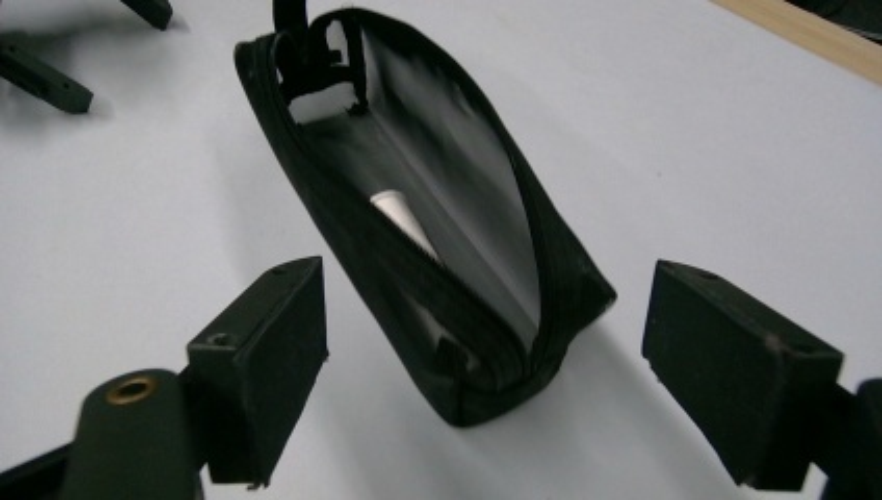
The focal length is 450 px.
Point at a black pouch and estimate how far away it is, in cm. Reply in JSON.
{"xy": [344, 86], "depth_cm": 26.9}
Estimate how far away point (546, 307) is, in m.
0.14
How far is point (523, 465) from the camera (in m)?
0.17
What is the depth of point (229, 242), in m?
0.22
